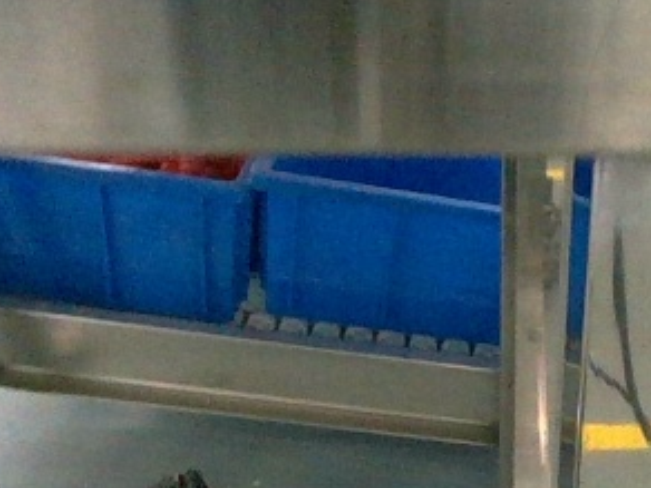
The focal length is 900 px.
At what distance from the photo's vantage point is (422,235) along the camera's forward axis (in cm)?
92.3

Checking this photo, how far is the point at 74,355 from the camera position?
995 millimetres

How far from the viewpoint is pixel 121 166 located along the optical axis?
924 mm

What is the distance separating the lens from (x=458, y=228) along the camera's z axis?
35.90 inches

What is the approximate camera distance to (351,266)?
0.954 meters

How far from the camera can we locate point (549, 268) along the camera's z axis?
2.427 ft

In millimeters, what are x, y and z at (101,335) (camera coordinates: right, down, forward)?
(-227, 97, 973)

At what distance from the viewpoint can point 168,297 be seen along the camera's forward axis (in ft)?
3.279

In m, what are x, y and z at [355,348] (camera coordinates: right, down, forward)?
(0.033, 0.111, 0.946)

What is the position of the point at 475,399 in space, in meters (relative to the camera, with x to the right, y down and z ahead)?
(0.161, 0.168, 0.944)

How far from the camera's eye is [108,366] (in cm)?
99.6

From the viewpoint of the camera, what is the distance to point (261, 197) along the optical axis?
95.3 cm
